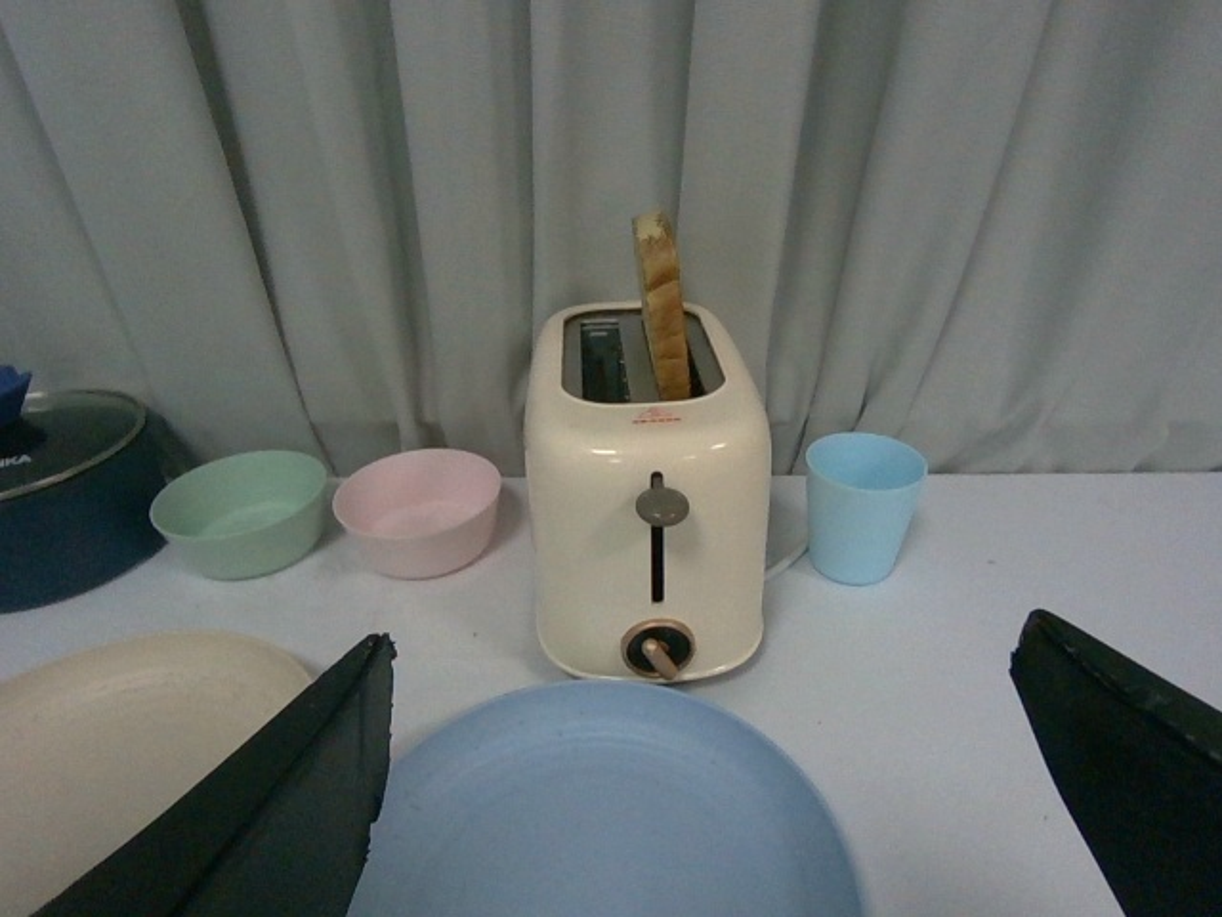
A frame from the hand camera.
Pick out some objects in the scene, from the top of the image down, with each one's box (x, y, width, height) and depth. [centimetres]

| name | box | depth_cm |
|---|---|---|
| bread slice | [632, 210, 59, 191] | 41.0 |
| cream toaster | [525, 302, 246, 380] | 34.2 |
| dark blue pot | [0, 392, 166, 221] | 48.9 |
| light blue cup | [806, 432, 122, 153] | 46.1 |
| pink bowl | [332, 449, 168, 130] | 58.4 |
| green bowl | [149, 451, 178, 130] | 58.2 |
| beige plate | [0, 632, 311, 283] | 40.0 |
| blue plate | [349, 682, 512, 235] | 36.4 |

